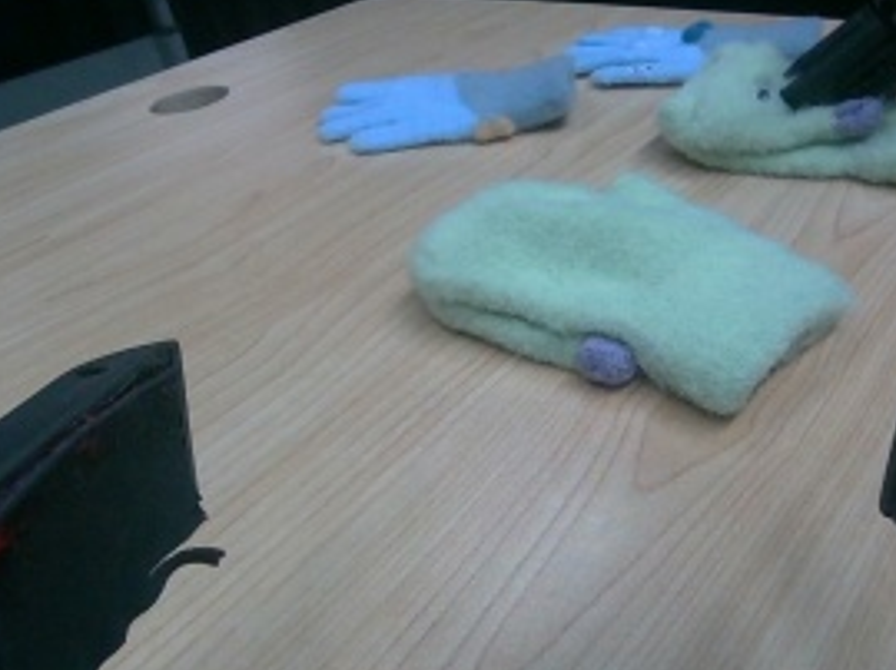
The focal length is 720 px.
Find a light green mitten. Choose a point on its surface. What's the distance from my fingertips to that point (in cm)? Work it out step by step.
Where the fingertips would meet: pixel (532, 396), depth: about 11.4 cm
Light green mitten: pixel (562, 270), depth: about 20.3 cm
Forward = object depth - fingertip depth = 20.3 - 11.4 = 8.9 cm
Right of the fingertips: about 1.6 cm
Down from the fingertips: about -3.0 cm
Total distance = sqrt(forward^2 + right^2 + down^2) = sqrt(8.9^2 + 1.6^2 + (-3.0)^2) = 9.5 cm
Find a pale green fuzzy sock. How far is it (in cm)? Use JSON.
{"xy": [864, 140], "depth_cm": 26.5}
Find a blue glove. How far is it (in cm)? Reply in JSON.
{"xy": [645, 54], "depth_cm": 38.1}
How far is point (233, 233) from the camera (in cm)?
29.3
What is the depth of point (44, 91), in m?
1.550
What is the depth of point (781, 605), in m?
0.137
